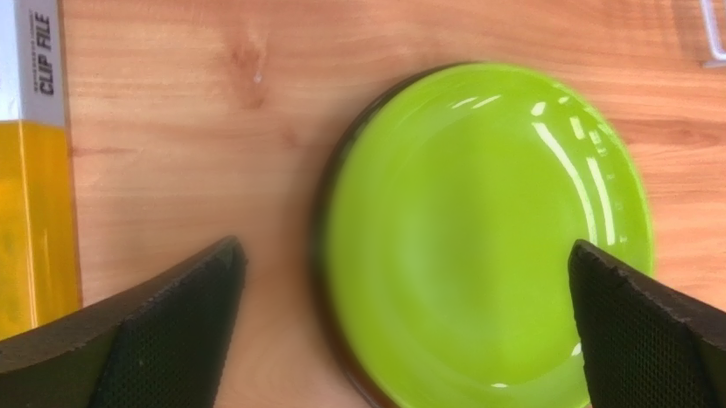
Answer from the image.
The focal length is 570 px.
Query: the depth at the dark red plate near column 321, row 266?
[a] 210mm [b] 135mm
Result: a
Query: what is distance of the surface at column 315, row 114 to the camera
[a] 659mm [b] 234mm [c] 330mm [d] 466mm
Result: b
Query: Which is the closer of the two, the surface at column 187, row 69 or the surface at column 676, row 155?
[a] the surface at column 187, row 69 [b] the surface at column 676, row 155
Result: a
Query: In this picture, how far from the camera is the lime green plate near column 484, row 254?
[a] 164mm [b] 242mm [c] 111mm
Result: b
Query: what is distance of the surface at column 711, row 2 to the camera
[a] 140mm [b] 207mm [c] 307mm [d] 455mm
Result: c
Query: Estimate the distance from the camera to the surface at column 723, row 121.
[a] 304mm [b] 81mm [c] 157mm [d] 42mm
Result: a
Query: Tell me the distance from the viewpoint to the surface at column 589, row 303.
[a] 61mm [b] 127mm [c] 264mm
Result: b
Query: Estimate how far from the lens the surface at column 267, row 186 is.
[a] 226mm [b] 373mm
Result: a
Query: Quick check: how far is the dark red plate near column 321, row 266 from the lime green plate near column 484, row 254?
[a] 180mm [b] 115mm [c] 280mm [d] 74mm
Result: d
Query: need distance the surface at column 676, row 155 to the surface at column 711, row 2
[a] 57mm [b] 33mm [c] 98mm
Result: c
